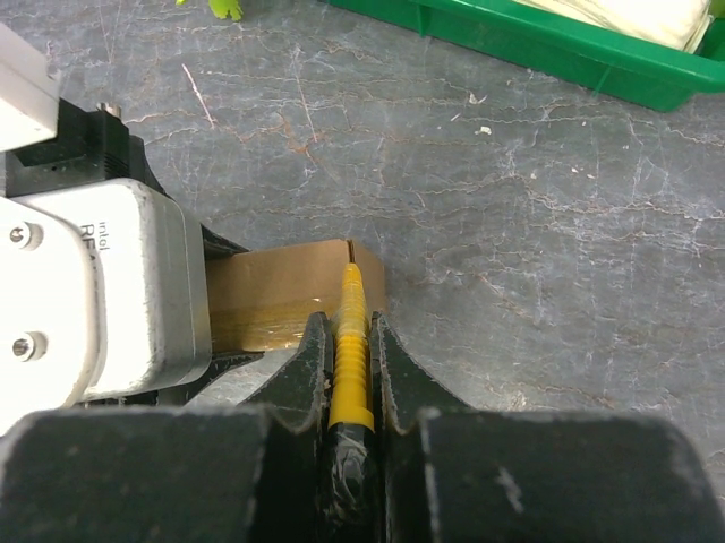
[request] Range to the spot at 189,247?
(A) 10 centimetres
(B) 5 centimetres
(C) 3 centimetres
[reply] A
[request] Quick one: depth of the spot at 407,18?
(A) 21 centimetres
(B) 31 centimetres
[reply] B
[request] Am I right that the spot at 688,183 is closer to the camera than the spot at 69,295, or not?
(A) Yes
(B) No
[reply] B
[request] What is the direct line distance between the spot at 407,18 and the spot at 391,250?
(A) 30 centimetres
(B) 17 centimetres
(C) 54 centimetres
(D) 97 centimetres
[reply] B
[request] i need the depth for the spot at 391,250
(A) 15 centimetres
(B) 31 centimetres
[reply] B
